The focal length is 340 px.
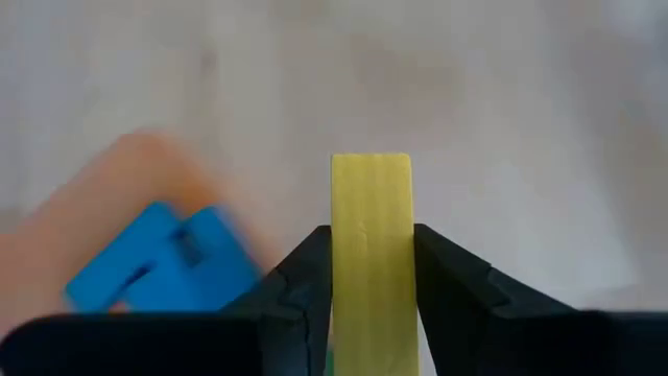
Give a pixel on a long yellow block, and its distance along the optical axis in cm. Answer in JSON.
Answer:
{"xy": [371, 198], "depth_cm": 9.6}

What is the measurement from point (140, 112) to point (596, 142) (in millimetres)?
308

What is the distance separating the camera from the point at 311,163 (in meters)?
0.223

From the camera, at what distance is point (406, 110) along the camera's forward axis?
0.226 metres

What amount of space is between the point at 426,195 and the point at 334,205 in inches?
5.19

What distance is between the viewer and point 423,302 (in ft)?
0.288

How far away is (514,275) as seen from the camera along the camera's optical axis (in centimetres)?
20.2

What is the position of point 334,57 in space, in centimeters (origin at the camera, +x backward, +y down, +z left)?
(-23.7, -9.0, -0.2)

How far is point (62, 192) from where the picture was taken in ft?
0.751

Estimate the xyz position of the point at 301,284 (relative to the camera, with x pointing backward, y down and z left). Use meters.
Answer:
(-0.067, 0.020, 0.006)

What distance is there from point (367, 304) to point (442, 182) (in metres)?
0.144

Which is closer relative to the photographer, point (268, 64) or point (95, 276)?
point (95, 276)

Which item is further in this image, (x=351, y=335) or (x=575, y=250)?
(x=575, y=250)

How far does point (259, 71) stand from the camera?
0.781 ft

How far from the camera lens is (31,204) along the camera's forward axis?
22.9cm

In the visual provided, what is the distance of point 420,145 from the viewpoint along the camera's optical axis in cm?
22.1

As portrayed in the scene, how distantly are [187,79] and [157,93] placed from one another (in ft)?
0.077

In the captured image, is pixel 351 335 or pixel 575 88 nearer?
pixel 351 335
